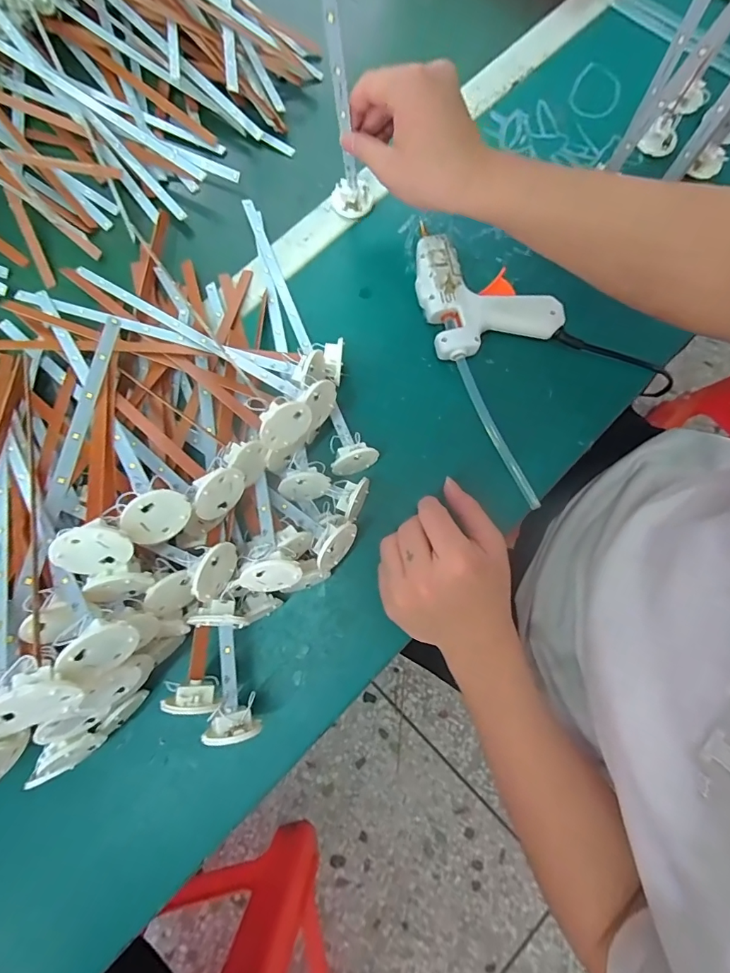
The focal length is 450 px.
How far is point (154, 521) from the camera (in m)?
0.260
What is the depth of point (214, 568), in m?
0.285
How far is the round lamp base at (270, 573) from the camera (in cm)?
28.9
